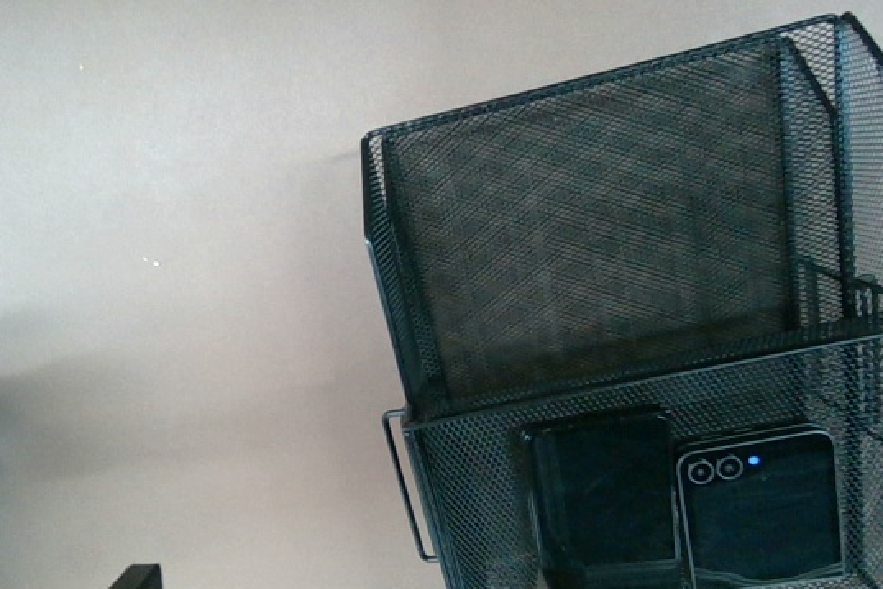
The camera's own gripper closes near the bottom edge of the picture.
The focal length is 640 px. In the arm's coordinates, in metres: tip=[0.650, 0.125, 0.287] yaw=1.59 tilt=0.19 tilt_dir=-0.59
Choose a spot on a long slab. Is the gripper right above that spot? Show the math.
Long slab: pixel (603, 507)
Going straight down, the gripper lands at: (408, 384)
Error right in the image ≈ 0.098 m
Error up in the image ≈ -0.057 m
Image right, in the arm's axes = (cos(yaw), sin(yaw)) = (cos(1.59), sin(1.59)) = (-0.019, 1.000)
Image up, in the arm's axes = (-sin(yaw), cos(yaw)) = (-1.000, -0.019)
Move = error right × image right + error up × image up = 0.098 × (-0.019, 1.000) + (-0.057) × (-1.000, -0.019) = (0.055, 0.099) m
Goal = tip + move = (0.650, 0.125) + (0.055, 0.099) = (0.705, 0.224) m
Distance to move = √(0.055² + 0.099²) = 0.113 m
Lined up (within 0.02 m)? 0.113 ≥ 0.02, so no
